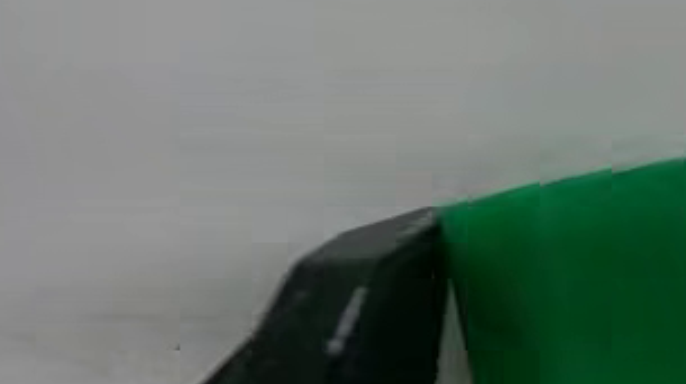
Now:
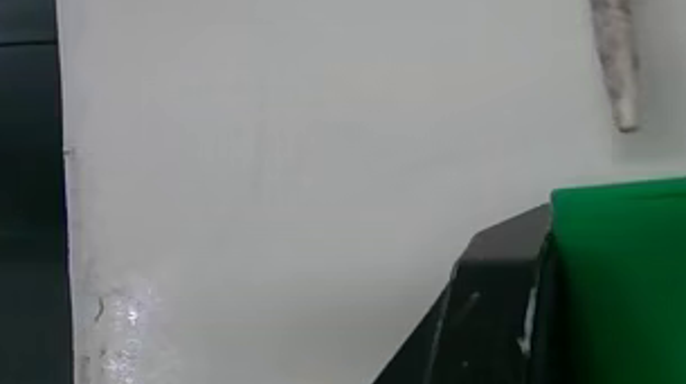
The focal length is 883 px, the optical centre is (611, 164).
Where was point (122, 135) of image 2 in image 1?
out of view
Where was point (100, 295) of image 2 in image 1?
out of view
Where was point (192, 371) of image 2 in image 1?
out of view
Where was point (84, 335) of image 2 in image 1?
out of view
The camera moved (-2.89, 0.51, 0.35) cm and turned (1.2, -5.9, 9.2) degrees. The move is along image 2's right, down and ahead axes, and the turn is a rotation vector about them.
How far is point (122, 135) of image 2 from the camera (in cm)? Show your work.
Match in image 1: out of view, so can't triangulate
Depth by eye ≈ 10.4 cm
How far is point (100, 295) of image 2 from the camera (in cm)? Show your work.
Match in image 1: out of view, so can't triangulate
Depth by eye ≈ 10.2 cm
